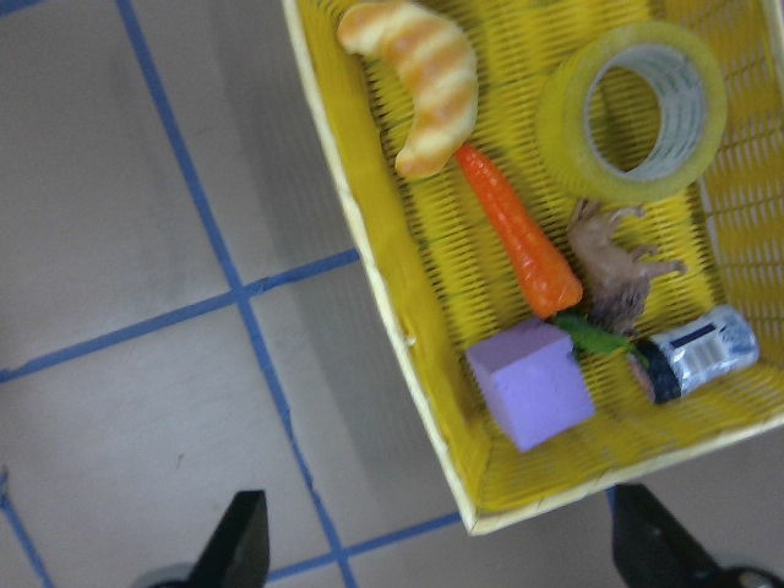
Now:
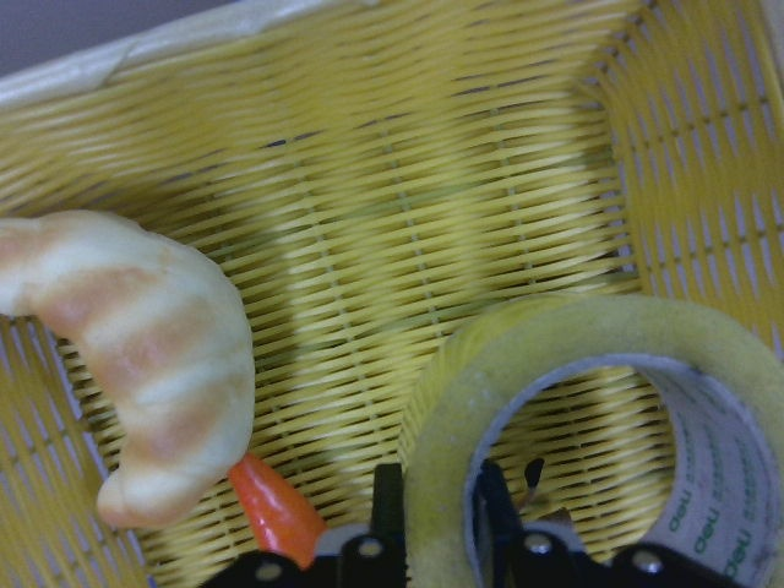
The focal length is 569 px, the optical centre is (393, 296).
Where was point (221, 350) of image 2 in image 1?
[470, 67]
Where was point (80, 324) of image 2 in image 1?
[412, 46]
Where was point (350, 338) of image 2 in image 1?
[520, 79]
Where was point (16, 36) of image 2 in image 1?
out of view
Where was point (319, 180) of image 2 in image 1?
out of view
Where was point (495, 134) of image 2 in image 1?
out of view
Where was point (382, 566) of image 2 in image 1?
on the gripper
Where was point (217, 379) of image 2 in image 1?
[469, 81]
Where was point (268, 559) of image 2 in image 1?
on the gripper
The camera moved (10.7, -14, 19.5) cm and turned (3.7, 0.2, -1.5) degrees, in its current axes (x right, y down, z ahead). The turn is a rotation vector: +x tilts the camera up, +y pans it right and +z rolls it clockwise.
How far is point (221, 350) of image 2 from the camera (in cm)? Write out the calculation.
Match in image 1: (470, 67)
Lens distortion: small
With the camera's turn undone = (470, 67) rotated by (-3.7, -0.2, 1.5) degrees = (472, 111)
Shift in x = 472 − 221 = 251 px
Pixels from centre = 472 − 393 = 79 px
Depth = (focal length × move right − pixels from centre × move ahead) / shift = (569 × 10.7 − 79 × 19.5) / 251 = (6088.3 − 1540.5) / 251 = 4547.8 / 251 = 18.1 cm
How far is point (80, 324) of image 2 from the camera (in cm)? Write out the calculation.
Match in image 1: (412, 46)
Lens distortion: small
With the camera's turn undone = (412, 46) rotated by (-3.7, -0.2, 1.5) degrees = (415, 89)
Shift in x = 415 − 80 = 335 px
Pixels from centre = 415 − 393 = 22 px
Depth = (focal length × move right − pixels from centre × move ahead) / shift = (569 × 10.7 − 22 × 19.5) / 335 = (6088.3 − 429) / 335 = 5659.3 / 335 = 16.9 cm
